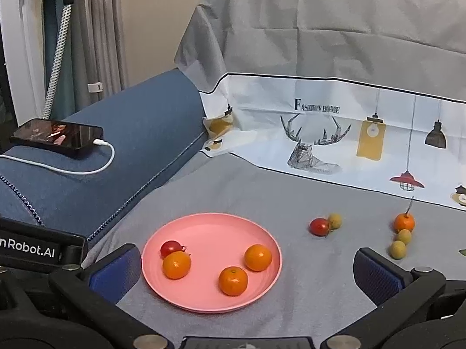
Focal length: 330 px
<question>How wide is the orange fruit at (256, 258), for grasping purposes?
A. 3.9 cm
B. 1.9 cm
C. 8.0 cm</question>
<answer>A</answer>
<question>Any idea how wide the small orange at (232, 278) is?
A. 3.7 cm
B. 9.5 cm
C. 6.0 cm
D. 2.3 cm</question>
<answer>A</answer>
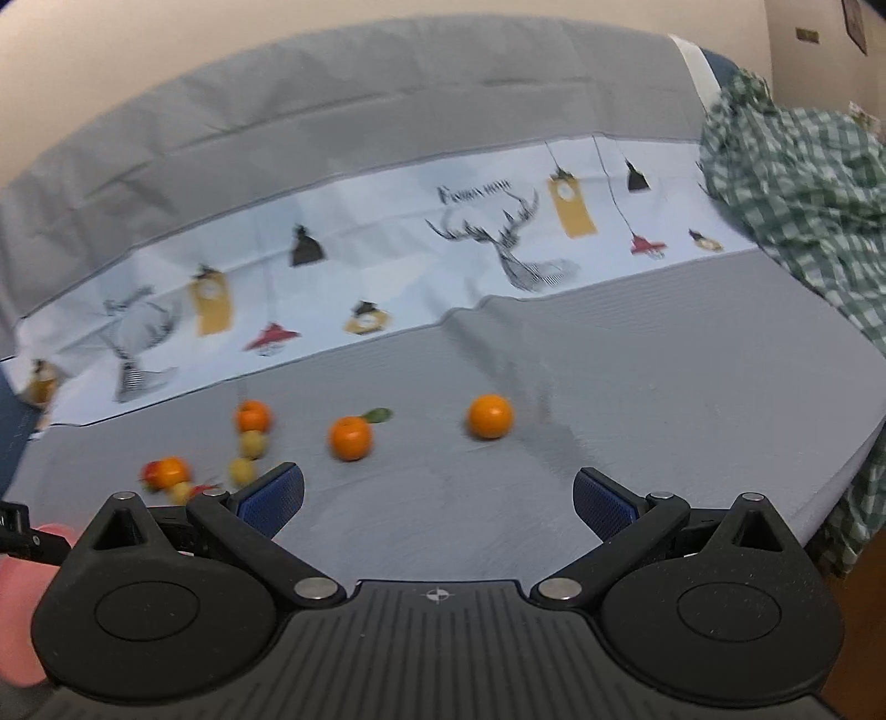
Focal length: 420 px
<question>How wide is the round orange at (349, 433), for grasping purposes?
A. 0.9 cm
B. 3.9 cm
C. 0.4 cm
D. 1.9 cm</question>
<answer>B</answer>
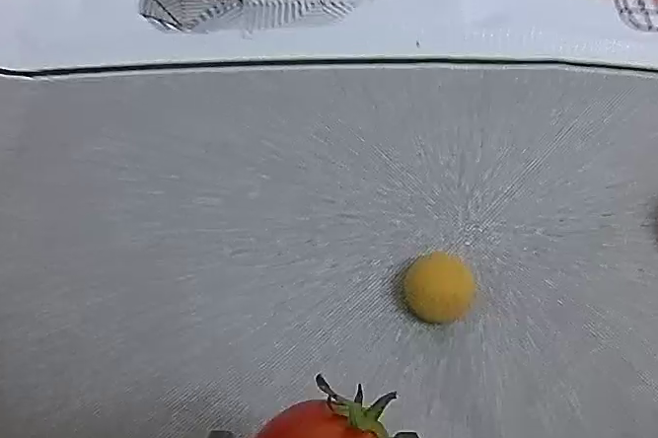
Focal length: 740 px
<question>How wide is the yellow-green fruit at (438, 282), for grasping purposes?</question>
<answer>2.8 cm</answer>
